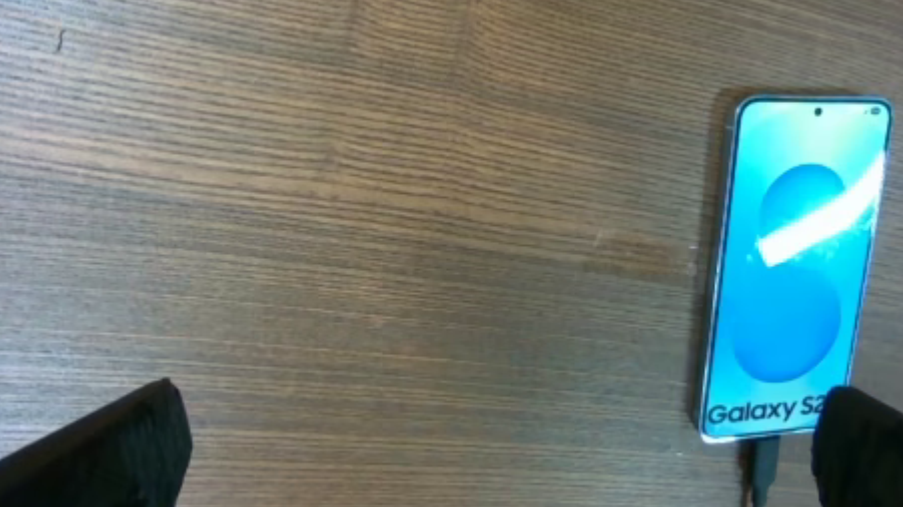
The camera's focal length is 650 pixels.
Input: How far is it from the fingertips to the phone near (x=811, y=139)? Reply in plain English.
Output: About 20.2 centimetres straight-line.
